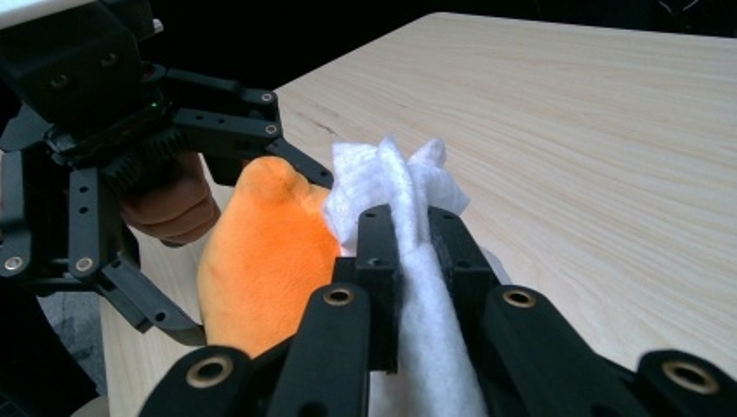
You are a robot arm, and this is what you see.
Which is nearer in depth, pixel 484,125 or pixel 416,209?

pixel 416,209

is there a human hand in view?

Yes, on the left.

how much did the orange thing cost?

I can't tell its price from the photo.

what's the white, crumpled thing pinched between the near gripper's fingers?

It looks like a piece of soft white cloth.

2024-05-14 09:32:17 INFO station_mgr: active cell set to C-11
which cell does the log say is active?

The log says the active cell is C-11.

In this picture, how far from the camera is pixel 654,35?

0.406 m

Does the camera see pixel 148,364 from a shorter distance than the white wipe at 383,183?

no

